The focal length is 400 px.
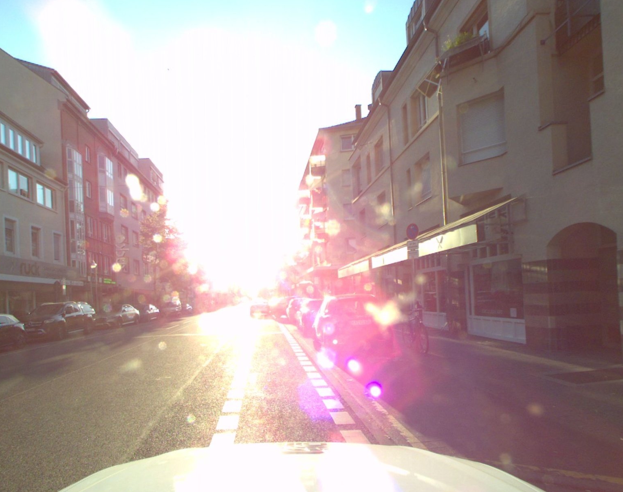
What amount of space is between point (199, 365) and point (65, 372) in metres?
2.91

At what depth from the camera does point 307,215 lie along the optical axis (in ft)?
161

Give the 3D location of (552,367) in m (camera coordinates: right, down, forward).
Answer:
(4.42, 2.23, 7.37)

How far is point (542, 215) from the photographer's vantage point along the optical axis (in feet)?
30.3

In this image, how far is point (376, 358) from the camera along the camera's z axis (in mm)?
9226

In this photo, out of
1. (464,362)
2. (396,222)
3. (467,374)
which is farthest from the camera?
(396,222)

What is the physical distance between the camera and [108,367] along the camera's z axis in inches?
339

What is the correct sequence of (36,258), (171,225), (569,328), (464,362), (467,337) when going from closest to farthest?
(464,362) → (569,328) → (467,337) → (36,258) → (171,225)

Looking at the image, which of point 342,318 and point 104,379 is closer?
point 104,379

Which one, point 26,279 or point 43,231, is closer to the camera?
point 26,279

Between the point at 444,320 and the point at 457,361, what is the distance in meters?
6.26

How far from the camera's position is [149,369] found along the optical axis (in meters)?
8.35

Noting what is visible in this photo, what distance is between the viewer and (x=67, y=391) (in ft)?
20.7

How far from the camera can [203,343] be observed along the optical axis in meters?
13.1

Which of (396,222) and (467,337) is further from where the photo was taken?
(396,222)

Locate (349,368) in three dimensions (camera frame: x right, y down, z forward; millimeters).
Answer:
(784, 2557, 8126)

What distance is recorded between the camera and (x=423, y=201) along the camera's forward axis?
1582 centimetres

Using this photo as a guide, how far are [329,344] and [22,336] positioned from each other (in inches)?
499

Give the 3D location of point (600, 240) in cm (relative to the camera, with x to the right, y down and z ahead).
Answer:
(656, -8, 950)

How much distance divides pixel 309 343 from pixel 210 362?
173 inches

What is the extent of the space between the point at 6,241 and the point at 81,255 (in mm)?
7310

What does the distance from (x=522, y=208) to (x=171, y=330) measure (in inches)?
631

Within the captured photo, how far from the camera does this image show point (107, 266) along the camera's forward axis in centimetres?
3417
